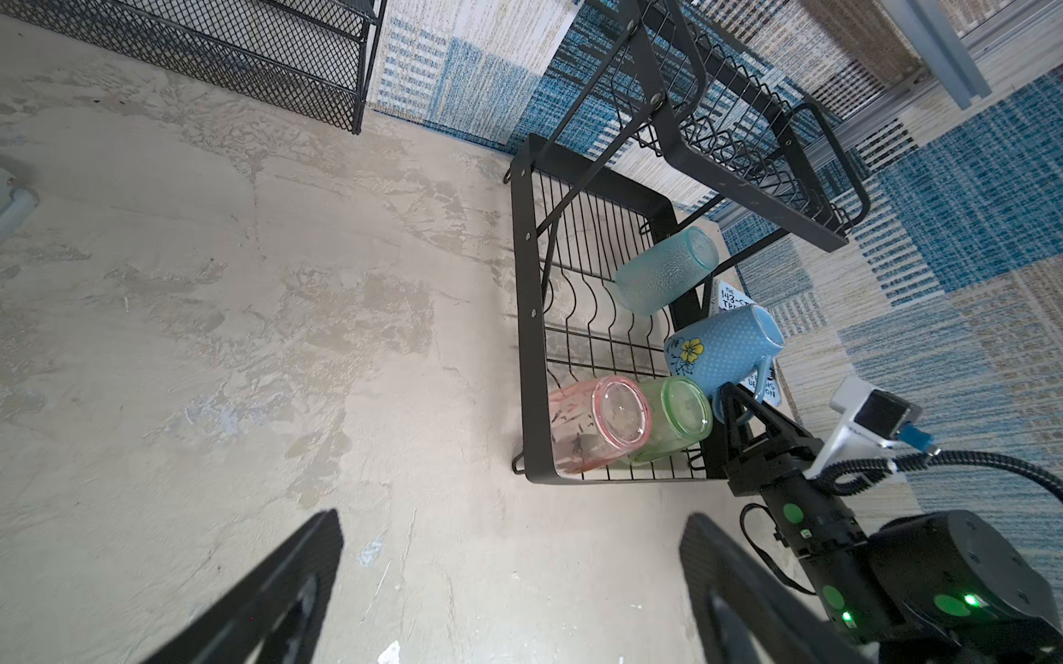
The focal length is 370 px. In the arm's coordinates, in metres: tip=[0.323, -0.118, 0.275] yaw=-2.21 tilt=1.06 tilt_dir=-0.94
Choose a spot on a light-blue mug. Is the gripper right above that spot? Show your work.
Light-blue mug: pixel (719, 350)
Going straight down, the gripper lands at: (359, 542)
Offset right in the picture ≈ 0.335 m
Offset up in the picture ≈ 0.179 m
Picture right, in the arm's axes = (cos(yaw), sin(yaw)) = (cos(-2.21), sin(-2.21)) = (-0.597, -0.803)
Picture up, in the arm's axes = (-sin(yaw), cos(yaw)) = (0.803, -0.597)
Move = offset right × picture right + offset up × picture up = 0.335 × (-0.597, -0.803) + 0.179 × (0.803, -0.597) = (-0.056, -0.376) m
Target = tip + move = (0.323, -0.118) + (-0.056, -0.376) = (0.267, -0.494) m
Distance to move = √((-0.056)² + (-0.376)²) = 0.380 m
Lined up (within 0.02 m)? 0.380 ≥ 0.02, so no
